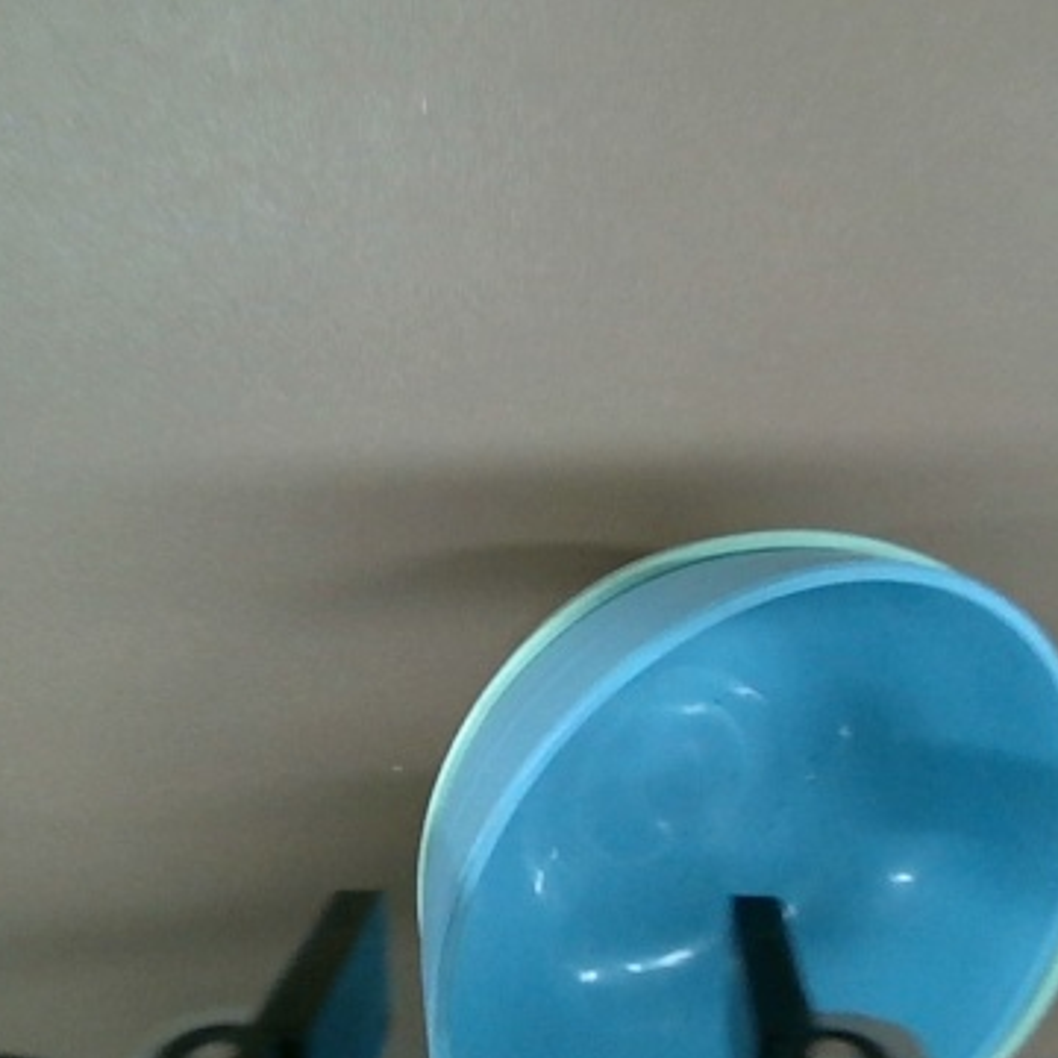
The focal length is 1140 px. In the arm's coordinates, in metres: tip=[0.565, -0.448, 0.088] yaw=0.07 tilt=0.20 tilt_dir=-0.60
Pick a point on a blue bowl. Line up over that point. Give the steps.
Blue bowl: at (853, 780)
Going straight down, the gripper lands at: (513, 714)
Gap right in the image ≈ 0.070 m
Gap up in the image ≈ -0.008 m
Image right, in the arm's axes = (cos(yaw), sin(yaw)) = (cos(0.07), sin(0.07)) = (0.998, 0.070)
Image up, in the arm's axes = (-sin(yaw), cos(yaw)) = (-0.070, 0.998)
Move = gap right * image right + gap up * image up = 0.070 * (0.998, 0.070) + (-0.008) * (-0.070, 0.998) = (0.070, -0.003) m
New position = tip + move = (0.565, -0.448) + (0.070, -0.003) = (0.635, -0.451) m
Distance to move = sqrt(0.070^2 + (-0.003)^2) = 0.070 m
Lined up before the move (within 0.02 m)? 0.070 >= 0.02, so no
